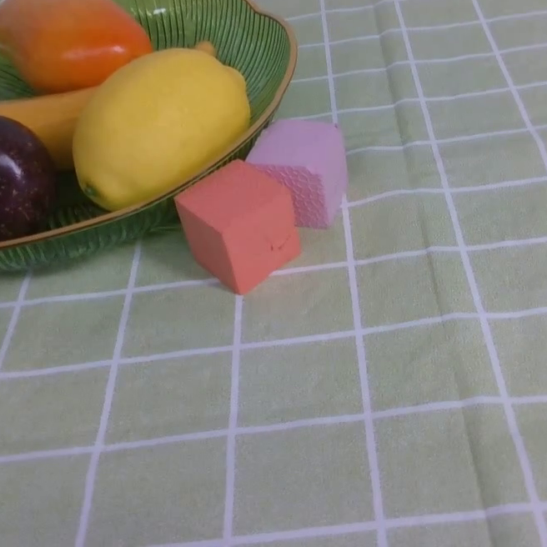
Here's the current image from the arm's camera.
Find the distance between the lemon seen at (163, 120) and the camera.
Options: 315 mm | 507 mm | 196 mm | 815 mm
315 mm

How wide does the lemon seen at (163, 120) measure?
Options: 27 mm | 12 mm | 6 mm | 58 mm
58 mm

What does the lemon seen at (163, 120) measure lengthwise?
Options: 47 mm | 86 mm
86 mm

